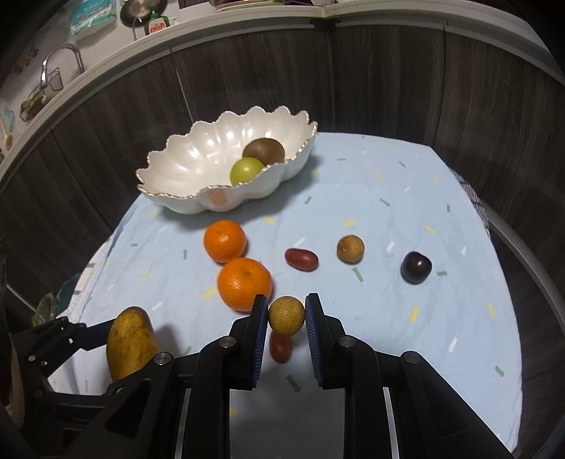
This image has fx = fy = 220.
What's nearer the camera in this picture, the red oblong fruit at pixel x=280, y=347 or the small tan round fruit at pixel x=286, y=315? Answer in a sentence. The small tan round fruit is closer to the camera.
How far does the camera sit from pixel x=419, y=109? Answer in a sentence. I'd estimate 33.4cm.
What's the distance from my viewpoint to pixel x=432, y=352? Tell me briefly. Estimated at 13.2cm.
